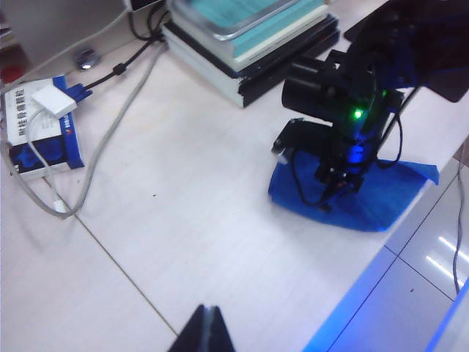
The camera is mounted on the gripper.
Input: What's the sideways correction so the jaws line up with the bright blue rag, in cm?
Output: right by 19.9
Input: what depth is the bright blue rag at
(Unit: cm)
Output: 49.1
